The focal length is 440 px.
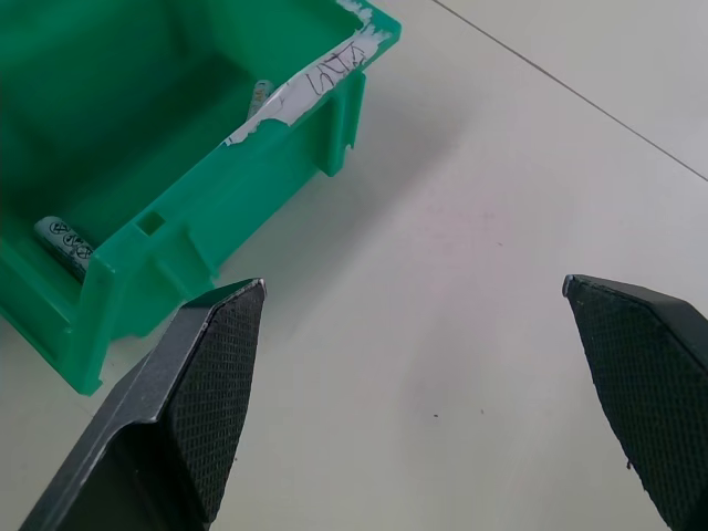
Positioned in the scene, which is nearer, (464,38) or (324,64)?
(324,64)

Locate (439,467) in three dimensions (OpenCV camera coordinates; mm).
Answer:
(42, 93, 199)

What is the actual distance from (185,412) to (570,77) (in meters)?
0.34

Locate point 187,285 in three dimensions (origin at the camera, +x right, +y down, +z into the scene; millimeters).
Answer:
(-71, 9, 193)

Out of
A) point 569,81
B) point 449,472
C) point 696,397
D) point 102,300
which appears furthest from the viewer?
point 569,81

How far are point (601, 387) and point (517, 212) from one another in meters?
0.18

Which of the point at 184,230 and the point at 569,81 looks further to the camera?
the point at 569,81

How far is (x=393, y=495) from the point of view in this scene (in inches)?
7.63

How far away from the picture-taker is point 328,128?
21.0 cm

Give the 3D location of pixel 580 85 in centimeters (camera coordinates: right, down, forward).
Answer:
(16.1, -12.5, 30.0)

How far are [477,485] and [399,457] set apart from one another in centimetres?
3.6

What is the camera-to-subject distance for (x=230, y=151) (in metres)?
0.16

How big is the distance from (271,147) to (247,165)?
0.038 feet

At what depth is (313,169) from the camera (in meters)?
0.25

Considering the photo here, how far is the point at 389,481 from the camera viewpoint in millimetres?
196

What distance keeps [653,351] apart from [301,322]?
0.17m

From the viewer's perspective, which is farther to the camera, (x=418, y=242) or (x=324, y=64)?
(x=418, y=242)

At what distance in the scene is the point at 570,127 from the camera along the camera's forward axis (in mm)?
286

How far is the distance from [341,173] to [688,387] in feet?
0.70

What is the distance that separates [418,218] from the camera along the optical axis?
0.25m

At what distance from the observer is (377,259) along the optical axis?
23.9 centimetres

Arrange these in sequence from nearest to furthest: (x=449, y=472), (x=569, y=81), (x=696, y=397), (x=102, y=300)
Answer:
(x=696, y=397)
(x=102, y=300)
(x=449, y=472)
(x=569, y=81)

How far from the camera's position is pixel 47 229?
216 millimetres
